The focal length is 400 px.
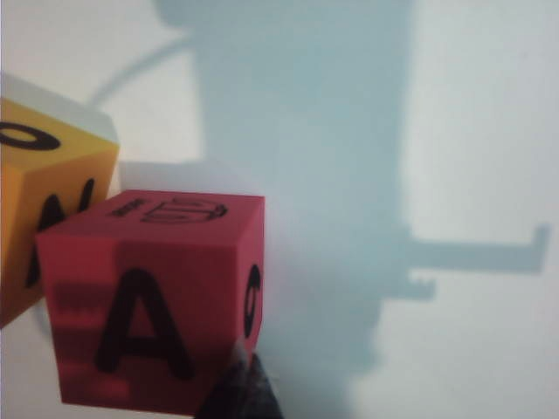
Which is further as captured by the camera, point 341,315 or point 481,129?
point 341,315

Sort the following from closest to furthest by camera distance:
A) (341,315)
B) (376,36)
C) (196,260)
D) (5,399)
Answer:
(196,260) → (376,36) → (341,315) → (5,399)

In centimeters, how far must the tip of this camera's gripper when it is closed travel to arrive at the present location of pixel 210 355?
1.3

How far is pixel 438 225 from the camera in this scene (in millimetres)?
142

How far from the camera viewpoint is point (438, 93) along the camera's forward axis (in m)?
0.13

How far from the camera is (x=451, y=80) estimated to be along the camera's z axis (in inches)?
5.05

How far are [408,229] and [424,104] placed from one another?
0.142ft

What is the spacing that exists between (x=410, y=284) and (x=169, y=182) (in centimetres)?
9.7

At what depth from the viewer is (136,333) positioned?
0.10m

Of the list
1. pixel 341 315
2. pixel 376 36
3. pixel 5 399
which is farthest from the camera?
pixel 5 399

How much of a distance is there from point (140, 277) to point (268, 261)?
0.195ft

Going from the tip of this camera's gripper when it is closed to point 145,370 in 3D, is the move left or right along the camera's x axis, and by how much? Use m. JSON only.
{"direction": "left", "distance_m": 0.028}

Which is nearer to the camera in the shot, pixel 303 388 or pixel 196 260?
pixel 196 260

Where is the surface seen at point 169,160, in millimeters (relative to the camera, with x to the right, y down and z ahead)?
(-41, -17, 142)

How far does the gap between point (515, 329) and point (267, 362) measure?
9.7 centimetres

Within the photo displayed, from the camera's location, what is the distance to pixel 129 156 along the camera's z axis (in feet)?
0.47

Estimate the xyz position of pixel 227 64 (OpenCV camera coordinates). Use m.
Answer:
(-0.019, -0.048, 0.132)

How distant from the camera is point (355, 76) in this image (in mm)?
130

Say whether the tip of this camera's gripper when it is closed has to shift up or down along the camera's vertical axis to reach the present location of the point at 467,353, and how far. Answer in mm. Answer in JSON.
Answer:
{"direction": "down", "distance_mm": 19}

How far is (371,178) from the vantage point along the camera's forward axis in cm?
13.9

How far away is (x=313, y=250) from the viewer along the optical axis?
148 mm

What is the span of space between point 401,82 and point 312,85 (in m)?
0.03

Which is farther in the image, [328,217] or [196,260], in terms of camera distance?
[328,217]

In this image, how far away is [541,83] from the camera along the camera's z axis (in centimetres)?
12.6

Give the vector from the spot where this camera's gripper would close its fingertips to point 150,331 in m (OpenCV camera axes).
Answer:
(-0.026, -0.005, 0.007)

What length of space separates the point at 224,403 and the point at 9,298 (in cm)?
6.7

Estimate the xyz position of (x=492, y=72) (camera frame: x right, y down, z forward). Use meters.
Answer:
(0.066, -0.043, 0.127)
